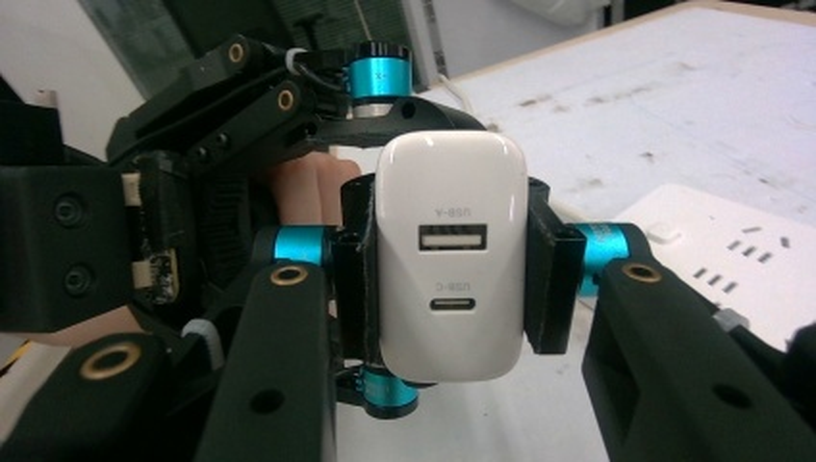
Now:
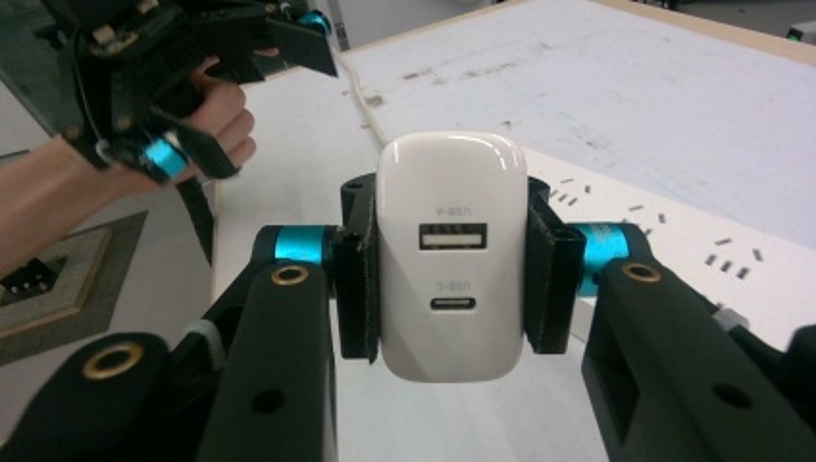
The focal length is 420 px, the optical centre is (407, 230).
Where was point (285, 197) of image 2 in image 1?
hidden
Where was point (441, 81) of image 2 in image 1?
[563, 108]
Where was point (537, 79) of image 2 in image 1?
[681, 105]
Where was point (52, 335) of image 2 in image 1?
hidden
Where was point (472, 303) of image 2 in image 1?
moved
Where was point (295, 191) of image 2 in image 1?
hidden
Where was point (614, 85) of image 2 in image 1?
[790, 109]
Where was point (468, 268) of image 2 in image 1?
moved
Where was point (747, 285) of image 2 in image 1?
out of view
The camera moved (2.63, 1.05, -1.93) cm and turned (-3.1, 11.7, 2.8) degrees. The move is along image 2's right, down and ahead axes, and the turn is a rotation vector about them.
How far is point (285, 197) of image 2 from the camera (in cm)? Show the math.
Same point in image 1: hidden, so can't triangulate
Depth by eye ≈ 34.8 cm
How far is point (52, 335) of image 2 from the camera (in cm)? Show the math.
Same point in image 1: hidden, so can't triangulate
Depth by eye ≈ 136.6 cm
